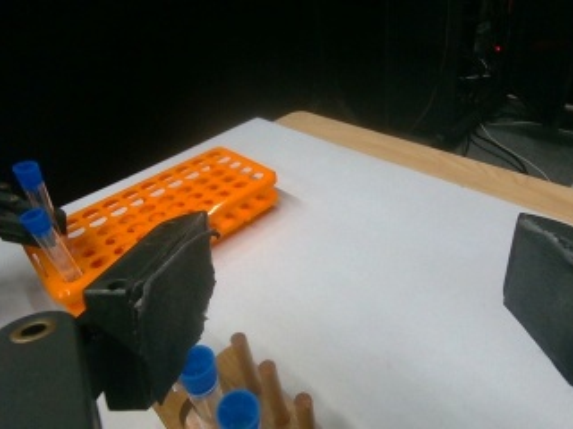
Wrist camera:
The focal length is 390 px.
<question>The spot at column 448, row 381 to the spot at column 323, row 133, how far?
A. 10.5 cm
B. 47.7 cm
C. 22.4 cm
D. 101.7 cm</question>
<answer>B. 47.7 cm</answer>
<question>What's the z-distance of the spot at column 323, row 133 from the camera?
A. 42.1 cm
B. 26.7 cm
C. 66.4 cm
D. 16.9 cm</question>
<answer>C. 66.4 cm</answer>
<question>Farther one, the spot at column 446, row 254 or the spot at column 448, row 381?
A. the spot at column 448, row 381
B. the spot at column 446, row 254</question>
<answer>B. the spot at column 446, row 254</answer>
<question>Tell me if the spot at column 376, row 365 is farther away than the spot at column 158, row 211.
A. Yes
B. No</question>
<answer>B. No</answer>
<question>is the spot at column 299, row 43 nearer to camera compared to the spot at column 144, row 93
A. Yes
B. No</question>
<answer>B. No</answer>
